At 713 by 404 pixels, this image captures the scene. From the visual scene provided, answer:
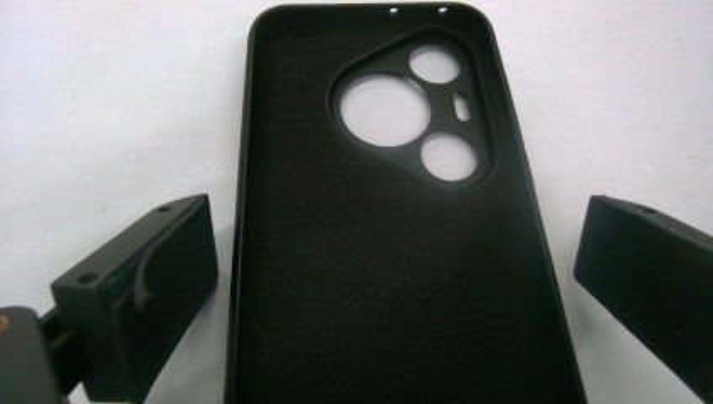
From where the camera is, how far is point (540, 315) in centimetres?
9.4

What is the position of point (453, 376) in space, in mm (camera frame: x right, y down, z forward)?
(23, 42, 88)

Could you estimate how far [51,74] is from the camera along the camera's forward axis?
0.392 ft

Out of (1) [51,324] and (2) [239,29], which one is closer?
(1) [51,324]

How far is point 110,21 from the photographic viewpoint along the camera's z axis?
0.13m

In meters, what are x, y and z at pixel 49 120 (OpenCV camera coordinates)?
(-0.096, -0.026, 0.113)

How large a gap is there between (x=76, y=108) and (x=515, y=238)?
140 millimetres

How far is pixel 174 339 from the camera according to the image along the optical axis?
6.9 cm

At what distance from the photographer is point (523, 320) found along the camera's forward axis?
3.68 inches

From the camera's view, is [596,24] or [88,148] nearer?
[88,148]

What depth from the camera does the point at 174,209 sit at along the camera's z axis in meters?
0.08

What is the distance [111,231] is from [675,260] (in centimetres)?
12.9

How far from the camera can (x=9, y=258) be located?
9.6 cm

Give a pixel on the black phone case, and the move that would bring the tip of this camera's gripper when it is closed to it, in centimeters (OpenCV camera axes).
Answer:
(396, 236), offset (0.1, 0.7, -1.1)

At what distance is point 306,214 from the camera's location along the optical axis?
10.2 centimetres

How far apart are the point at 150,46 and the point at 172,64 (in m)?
0.01

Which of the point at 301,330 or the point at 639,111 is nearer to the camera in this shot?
the point at 301,330

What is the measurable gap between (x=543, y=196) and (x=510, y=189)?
12 millimetres
